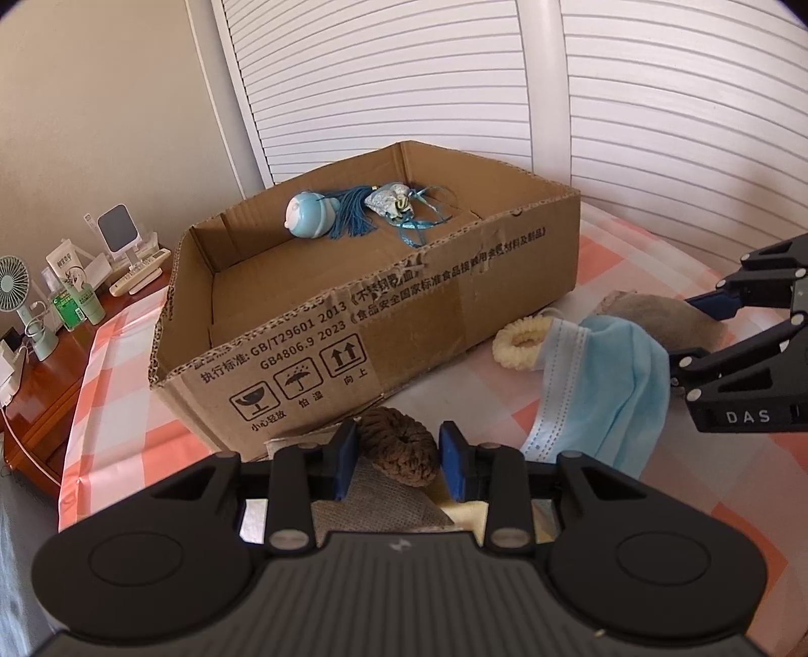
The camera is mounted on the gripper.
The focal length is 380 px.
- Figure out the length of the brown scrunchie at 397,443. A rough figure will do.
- 3 centimeters.
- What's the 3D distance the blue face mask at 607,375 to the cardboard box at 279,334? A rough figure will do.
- 13 centimeters.
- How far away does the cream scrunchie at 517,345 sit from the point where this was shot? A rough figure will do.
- 21 centimeters.
